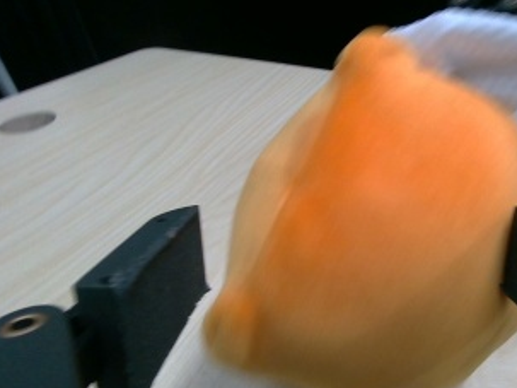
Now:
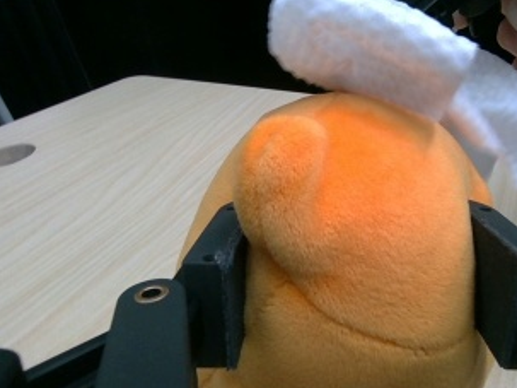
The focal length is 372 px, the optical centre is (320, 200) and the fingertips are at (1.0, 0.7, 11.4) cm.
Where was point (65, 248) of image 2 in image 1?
[94, 213]
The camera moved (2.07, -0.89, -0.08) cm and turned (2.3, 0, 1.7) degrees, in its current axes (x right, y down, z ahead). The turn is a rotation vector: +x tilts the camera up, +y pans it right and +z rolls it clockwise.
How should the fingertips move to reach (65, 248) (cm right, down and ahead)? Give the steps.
Match in image 1: (94, 213)
Lens distortion: small
Without the rotation = (94, 213) rotated by (-2.3, 0, -1.7) degrees = (94, 235)
Shift in x = 94 - 65 = 29 px
Pixels from centre = 94 - 320 = -226 px
Depth = (focal length * move right - pixels from centre * move ahead) / shift = (372 * 2.07 - (-226) * (-0.08)) / 29 = (770.04 - 18.08) / 29 = 751.96 / 29 = 25.9 cm
Right of the camera ~ -18.0 cm
Down from the camera ~ 3.4 cm
Offset = (right, down, depth) - fingertips = (-18.0, 3.4, 25.9) - (1.0, 0.7, 11.4) = (-19.0, 2.7, 14.5) cm
Would closing now pinch that exact spot? no
